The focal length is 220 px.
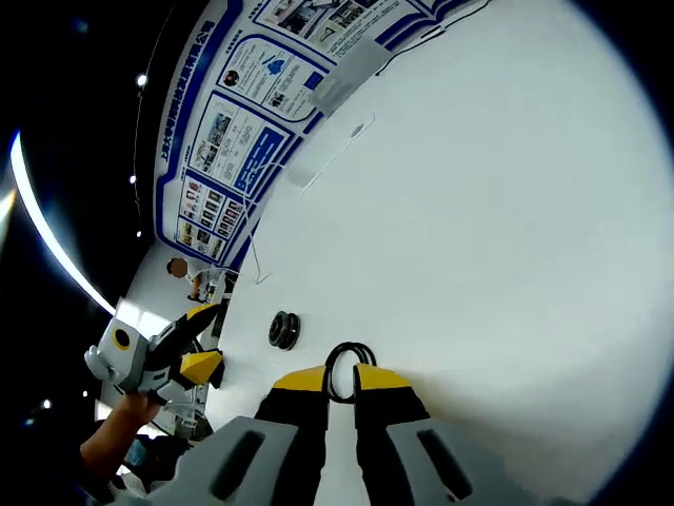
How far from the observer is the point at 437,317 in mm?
109

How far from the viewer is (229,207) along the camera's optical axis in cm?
275.1

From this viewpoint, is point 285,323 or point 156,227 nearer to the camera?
point 285,323

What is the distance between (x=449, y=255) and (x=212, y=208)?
3.344 m

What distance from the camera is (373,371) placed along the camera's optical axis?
104mm

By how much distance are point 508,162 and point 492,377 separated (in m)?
0.124

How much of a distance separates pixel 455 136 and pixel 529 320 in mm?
159

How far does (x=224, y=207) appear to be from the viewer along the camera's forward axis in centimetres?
274.2

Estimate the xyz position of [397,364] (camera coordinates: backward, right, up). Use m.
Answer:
(-0.116, 0.032, -0.059)

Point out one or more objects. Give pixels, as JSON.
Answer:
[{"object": "rubber rings", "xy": [348, 353]}]

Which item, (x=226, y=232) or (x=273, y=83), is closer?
(x=273, y=83)

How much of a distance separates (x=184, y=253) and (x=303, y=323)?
4.604 meters

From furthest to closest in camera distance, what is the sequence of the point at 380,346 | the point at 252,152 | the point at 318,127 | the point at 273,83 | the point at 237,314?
1. the point at 252,152
2. the point at 318,127
3. the point at 273,83
4. the point at 237,314
5. the point at 380,346

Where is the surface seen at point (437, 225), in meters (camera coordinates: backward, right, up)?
(-0.137, 0.064, 0.024)

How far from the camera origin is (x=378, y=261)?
0.564 ft

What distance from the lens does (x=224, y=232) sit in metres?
3.152

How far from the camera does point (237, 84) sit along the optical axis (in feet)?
4.711

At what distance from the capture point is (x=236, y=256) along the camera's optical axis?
3.633 meters
